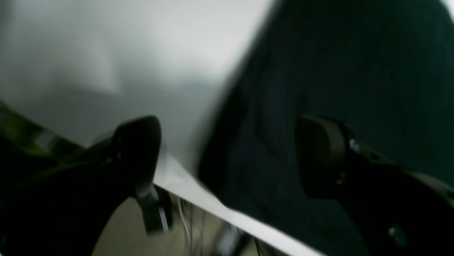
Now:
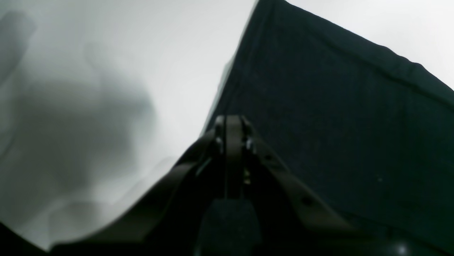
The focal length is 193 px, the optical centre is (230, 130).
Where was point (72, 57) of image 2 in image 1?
out of view
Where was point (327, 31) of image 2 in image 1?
out of view
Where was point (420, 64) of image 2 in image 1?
out of view
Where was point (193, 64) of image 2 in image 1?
out of view
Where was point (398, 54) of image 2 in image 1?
out of view
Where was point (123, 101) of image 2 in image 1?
out of view
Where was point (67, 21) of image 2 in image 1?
out of view
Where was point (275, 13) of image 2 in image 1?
out of view
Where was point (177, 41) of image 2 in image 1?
out of view
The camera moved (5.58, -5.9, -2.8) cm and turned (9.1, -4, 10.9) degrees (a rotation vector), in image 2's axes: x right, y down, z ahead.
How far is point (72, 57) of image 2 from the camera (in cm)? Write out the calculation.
In image 1: out of view, so can't triangulate
Depth by eye ≈ 22.2 cm
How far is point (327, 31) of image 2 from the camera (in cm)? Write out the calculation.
In image 1: out of view, so can't triangulate
Depth by eye ≈ 25.3 cm
